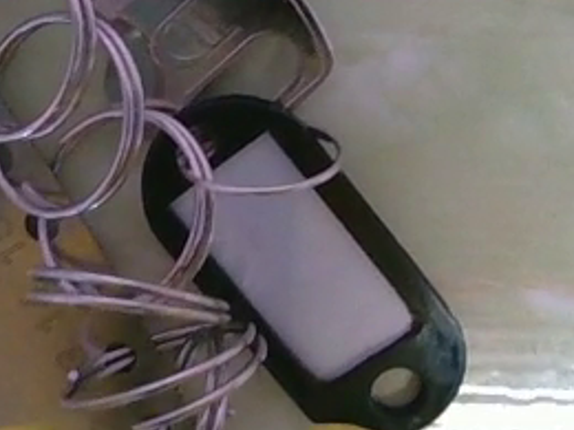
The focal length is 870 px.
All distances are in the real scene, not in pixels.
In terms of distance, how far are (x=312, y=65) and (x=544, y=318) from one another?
0.043 m

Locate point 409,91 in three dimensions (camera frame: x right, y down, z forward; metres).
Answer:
(0.014, -0.015, 0.104)

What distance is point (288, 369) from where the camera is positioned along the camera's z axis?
109 mm

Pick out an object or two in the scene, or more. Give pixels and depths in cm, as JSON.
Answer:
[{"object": "dark-rimmed tag", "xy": [301, 265], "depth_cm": 10.8}]

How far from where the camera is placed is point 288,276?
0.354 feet

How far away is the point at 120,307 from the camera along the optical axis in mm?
103

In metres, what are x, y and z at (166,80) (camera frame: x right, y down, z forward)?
(-0.014, -0.016, 0.101)

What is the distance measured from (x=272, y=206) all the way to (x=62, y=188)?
2.5 cm

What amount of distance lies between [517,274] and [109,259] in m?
0.050

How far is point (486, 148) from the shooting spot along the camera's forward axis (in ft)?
0.350

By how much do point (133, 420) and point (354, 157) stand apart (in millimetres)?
41

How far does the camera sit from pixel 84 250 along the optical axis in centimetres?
10.3

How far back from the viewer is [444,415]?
0.114m

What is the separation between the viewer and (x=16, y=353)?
0.103m

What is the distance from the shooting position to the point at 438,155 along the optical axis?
0.106 m
